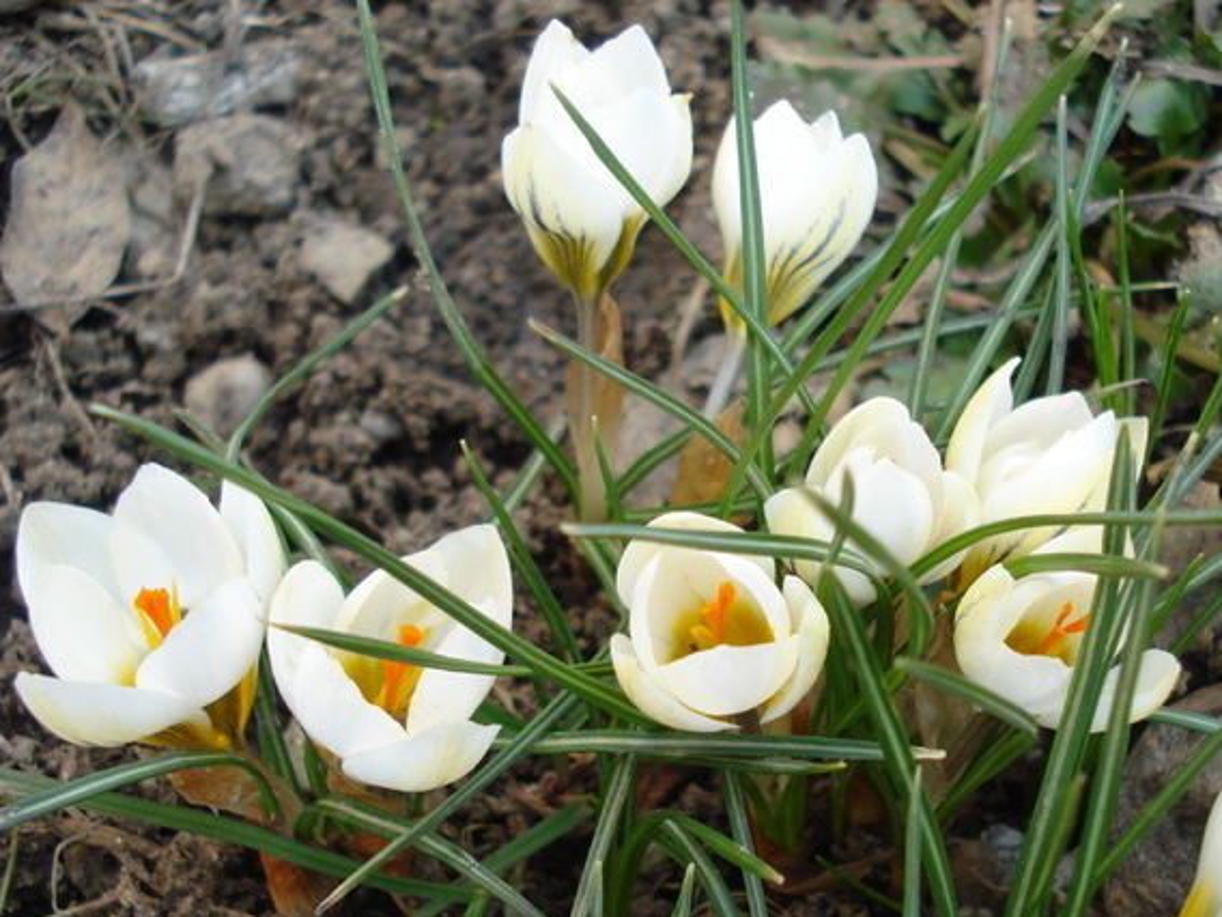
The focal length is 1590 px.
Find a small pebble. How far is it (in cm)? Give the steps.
Position in the image: (220, 80)
Edge pixels: (140, 91), (300, 69)
Apparent span = sqrt((300 - 140)**2 + (91 - 69)**2) = 162 px
True span ~ 2.9 cm
Distance = focal length * true span / apparent span = 1590 * 2.9 / 162 = 28.5 cm
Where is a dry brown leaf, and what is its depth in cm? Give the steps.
Position in the image: (65, 222)
Edge pixels: (50, 330), (80, 110)
Apparent span = sqrt((80 - 50)**2 + (330 - 110)**2) = 222 px
True span ~ 3.6 cm
Distance = focal length * true span / apparent span = 1590 * 3.6 / 222 = 25.8 cm
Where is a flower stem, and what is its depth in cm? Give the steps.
Position in the image: (594, 403)
Edge pixels: (590, 519), (599, 295)
Apparent span = sqrt((599 - 590)**2 + (519 - 295)**2) = 224 px
True span ~ 3.2 cm
Distance = focal length * true span / apparent span = 1590 * 3.2 / 224 = 22.7 cm
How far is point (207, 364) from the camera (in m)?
0.262
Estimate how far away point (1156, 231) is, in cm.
25.6
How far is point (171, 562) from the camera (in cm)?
18.3
